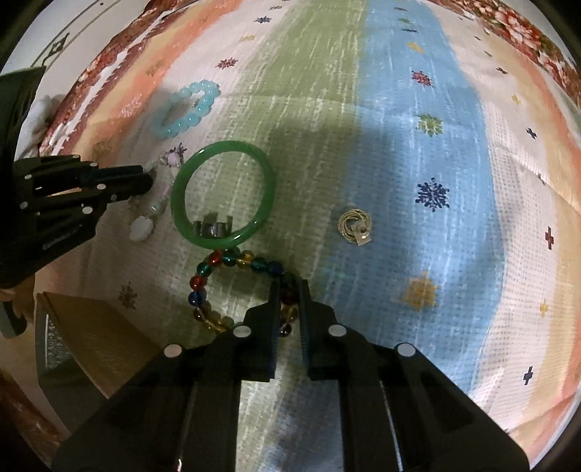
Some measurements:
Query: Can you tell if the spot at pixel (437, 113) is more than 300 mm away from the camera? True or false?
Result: false
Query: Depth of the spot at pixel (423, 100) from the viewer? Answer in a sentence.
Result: That's 132 mm.
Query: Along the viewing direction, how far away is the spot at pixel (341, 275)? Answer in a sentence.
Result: It's roughly 118 mm from the lens.
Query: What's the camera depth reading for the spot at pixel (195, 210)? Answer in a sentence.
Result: The camera is 140 mm from the spot at pixel (195, 210).
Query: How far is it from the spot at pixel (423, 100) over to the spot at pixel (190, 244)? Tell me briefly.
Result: ~208 mm
